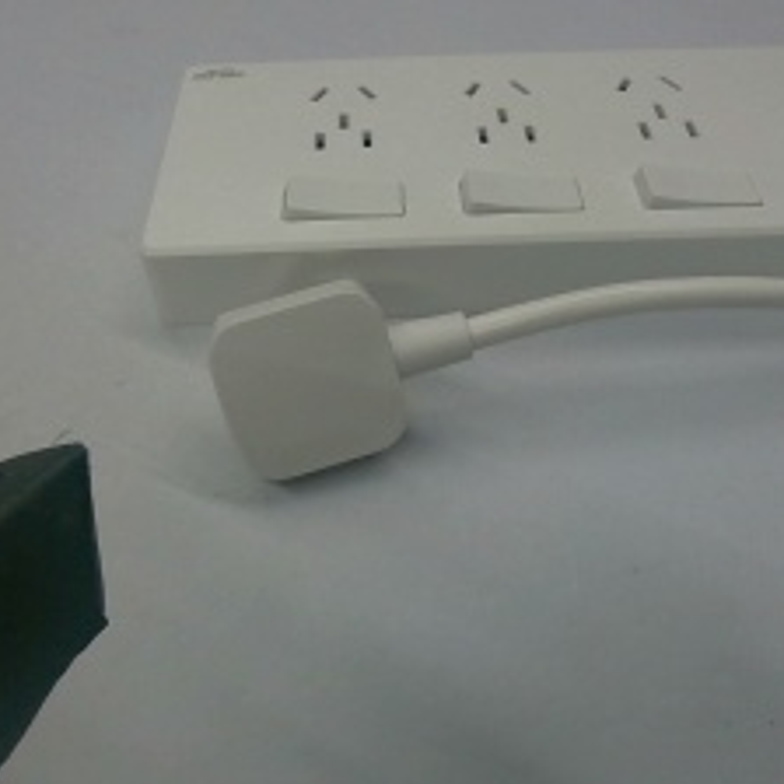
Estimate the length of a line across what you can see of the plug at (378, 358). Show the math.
Real span ≈ 5.3 cm
Edge pixels: (221, 407), (468, 331)
Apparent span = √((468 - 221)² + (407 - 331)²) = 258 px
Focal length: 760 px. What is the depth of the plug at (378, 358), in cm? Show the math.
Depth = focal length × real span / apparent span = 760 × 5.3 / 258 = 15.6 cm
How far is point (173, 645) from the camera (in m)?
0.146
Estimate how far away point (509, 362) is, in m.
0.189
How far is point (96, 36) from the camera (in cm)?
29.3
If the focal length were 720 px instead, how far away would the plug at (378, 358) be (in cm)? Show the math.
Depth = focal length × real span / apparent span = 720 × 5.3 / 258 = 14.8 cm
